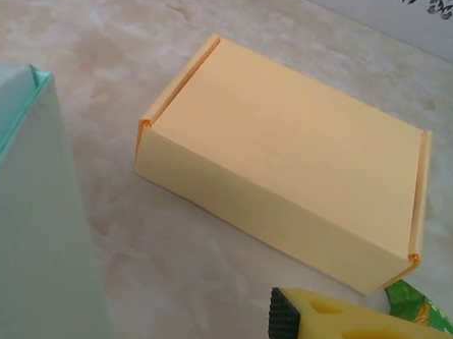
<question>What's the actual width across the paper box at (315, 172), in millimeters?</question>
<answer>149 mm</answer>
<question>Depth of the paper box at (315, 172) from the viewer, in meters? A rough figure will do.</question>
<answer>0.21 m</answer>
